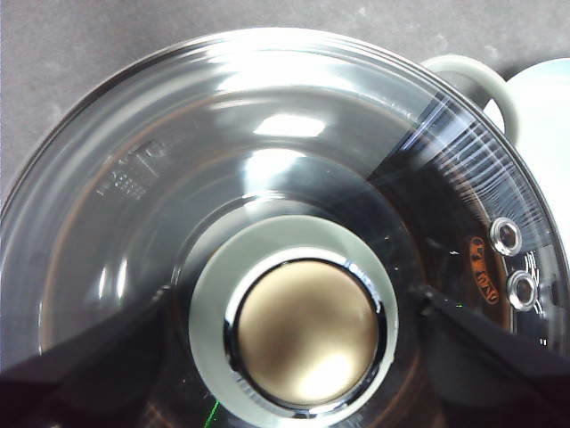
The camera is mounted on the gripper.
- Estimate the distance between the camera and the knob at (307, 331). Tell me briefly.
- 113mm from the camera.
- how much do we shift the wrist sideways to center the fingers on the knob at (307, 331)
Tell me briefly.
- Just about 5mm right.
